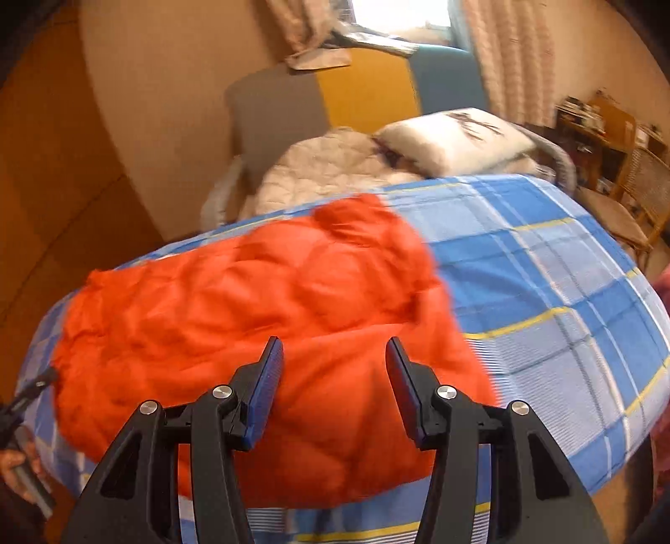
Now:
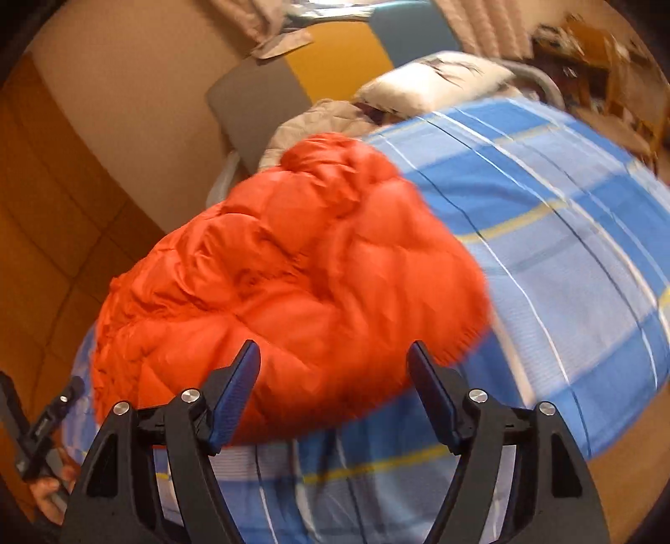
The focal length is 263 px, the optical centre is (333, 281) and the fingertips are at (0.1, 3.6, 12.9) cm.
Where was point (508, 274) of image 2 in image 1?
[507, 375]
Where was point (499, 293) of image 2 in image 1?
[498, 393]
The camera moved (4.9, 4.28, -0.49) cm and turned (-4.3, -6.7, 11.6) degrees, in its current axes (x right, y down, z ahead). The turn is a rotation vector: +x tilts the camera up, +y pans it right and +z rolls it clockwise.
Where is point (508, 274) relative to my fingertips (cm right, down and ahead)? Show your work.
Match in image 1: (507, 375)
Lens distortion: too large to triangulate
Estimated depth ≈ 17.7 cm
Right of the camera ≈ 14.0 cm
Down from the camera ≈ -0.6 cm
From the fingertips = (right, down, depth) − fingertips = (14.0, -0.6, 17.7) − (0.1, 3.6, 12.9) = (13.9, -4.2, 4.8) cm
Is that point where the fingertips would close? no
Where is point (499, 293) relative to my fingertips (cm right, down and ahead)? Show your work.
Match in image 1: (498, 393)
Lens distortion: too large to triangulate
Estimated depth ≈ 17.1 cm
Right of the camera ≈ 12.6 cm
Down from the camera ≈ 0.9 cm
From the fingertips = (right, down, depth) − fingertips = (12.6, 0.9, 17.1) − (0.1, 3.6, 12.9) = (12.5, -2.7, 4.2) cm
Is that point where the fingertips would close? no
